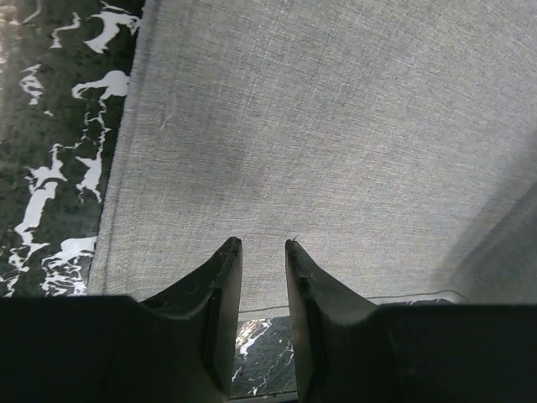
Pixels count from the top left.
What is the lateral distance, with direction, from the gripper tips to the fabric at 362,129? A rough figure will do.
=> 0.05 m to the right.
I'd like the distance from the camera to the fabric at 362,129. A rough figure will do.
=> About 0.18 m.
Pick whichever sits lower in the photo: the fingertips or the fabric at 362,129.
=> The fingertips.
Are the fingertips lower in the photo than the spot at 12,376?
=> No.
